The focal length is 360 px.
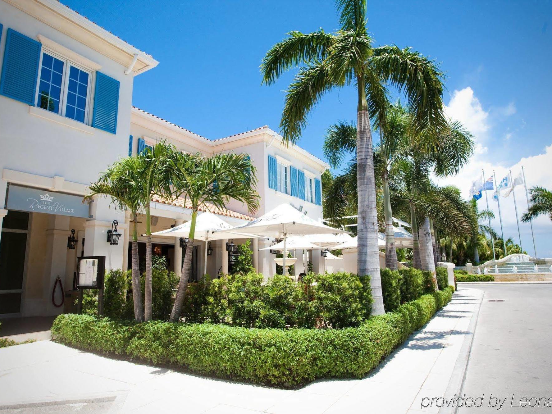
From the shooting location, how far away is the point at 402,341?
26.5 ft

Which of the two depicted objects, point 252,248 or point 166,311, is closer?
point 166,311

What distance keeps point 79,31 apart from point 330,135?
9248mm

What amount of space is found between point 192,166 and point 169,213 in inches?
243

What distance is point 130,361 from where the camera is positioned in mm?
6827

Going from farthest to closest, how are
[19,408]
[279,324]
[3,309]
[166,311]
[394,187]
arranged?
[394,187], [3,309], [166,311], [279,324], [19,408]

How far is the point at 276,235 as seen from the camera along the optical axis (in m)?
12.3

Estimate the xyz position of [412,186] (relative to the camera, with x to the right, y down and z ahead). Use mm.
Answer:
(6244, -954, 16361)

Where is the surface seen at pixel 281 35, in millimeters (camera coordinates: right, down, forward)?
(160, -4592, 9578)

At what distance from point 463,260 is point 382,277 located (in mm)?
47306

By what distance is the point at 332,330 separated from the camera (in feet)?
19.2

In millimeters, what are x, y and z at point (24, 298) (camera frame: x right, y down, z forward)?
(-8099, 2961, 11511)

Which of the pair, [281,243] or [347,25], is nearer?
[347,25]

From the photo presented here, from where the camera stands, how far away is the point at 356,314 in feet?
21.0

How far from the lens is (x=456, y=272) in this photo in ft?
124

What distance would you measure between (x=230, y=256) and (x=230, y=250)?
921mm

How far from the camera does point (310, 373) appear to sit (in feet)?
17.9

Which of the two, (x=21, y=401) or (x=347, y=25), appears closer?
(x=21, y=401)

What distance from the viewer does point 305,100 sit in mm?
9491

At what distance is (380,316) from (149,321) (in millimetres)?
4583

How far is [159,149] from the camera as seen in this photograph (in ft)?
23.5

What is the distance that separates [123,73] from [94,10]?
180cm

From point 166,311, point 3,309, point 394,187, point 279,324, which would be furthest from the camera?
point 394,187
